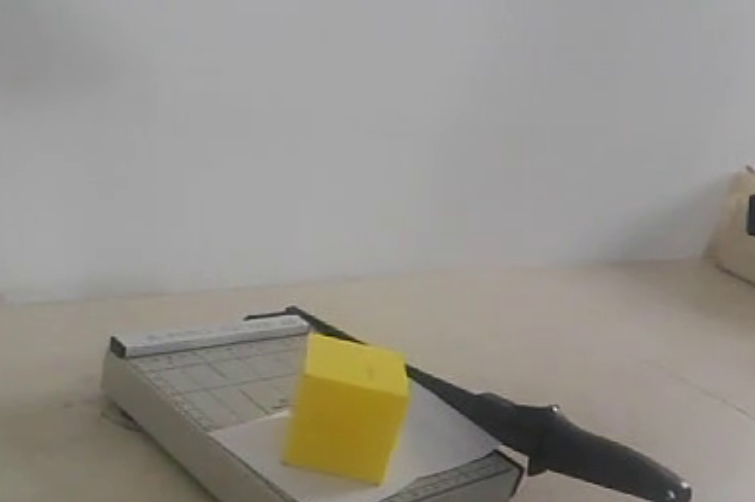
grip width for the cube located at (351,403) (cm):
6.2
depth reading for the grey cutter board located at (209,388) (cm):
60.2
